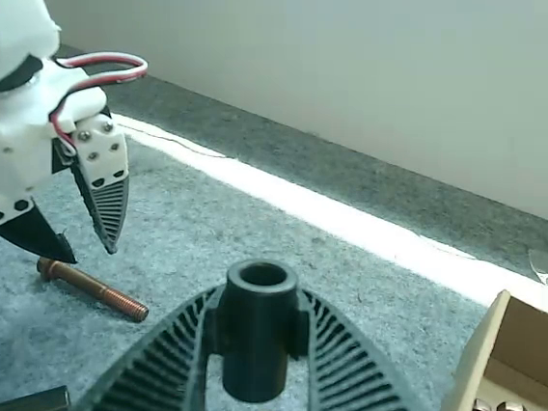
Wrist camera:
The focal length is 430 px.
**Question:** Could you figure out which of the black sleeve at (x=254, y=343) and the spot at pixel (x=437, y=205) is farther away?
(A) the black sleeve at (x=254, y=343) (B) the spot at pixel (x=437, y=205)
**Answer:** B

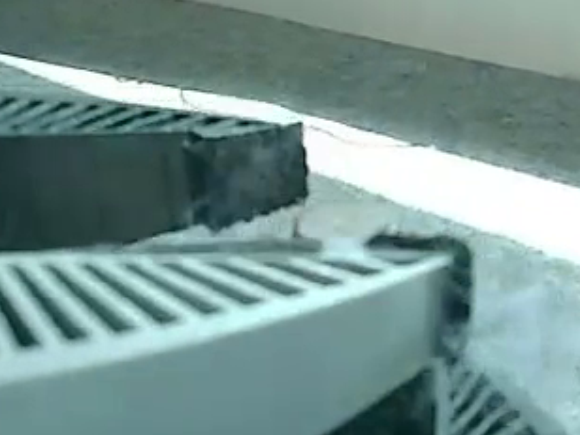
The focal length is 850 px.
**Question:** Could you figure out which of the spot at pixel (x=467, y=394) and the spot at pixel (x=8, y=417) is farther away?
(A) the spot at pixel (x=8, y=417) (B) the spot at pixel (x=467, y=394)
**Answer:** B

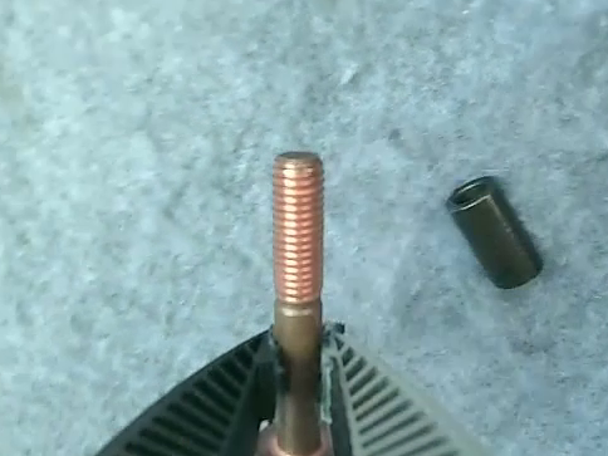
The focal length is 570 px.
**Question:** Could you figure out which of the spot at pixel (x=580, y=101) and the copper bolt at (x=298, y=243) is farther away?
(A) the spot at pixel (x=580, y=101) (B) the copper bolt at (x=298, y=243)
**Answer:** A

